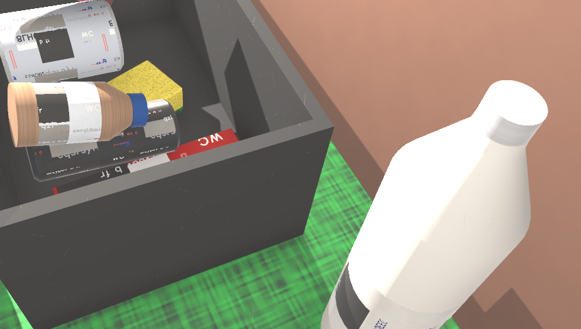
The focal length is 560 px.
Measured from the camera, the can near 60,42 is 52.8 centimeters away.
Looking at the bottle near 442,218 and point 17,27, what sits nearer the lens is the bottle near 442,218.
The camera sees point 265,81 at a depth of 50.7 centimeters.
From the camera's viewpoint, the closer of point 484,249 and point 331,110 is point 484,249.
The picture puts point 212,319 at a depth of 50.5 centimeters.
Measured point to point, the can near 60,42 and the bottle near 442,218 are 40.4 centimeters apart.
